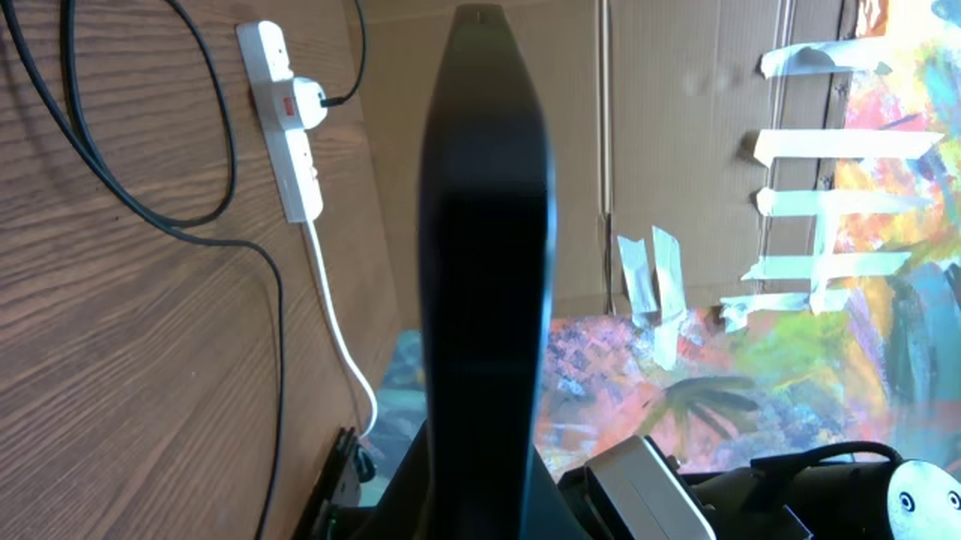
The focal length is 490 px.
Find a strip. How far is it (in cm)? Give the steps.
Location: (783, 143)
Opposite edges: (756, 147), (930, 147)
Span in pixels = 930 − 756 = 174 px
Real span ≈ 32.1 cm
Depth = focal length × real span ÷ span in pixels = 490 × 32.1 ÷ 174 = 90.4 cm
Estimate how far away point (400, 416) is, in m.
1.129
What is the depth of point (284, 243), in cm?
53.4
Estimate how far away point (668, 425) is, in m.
1.142
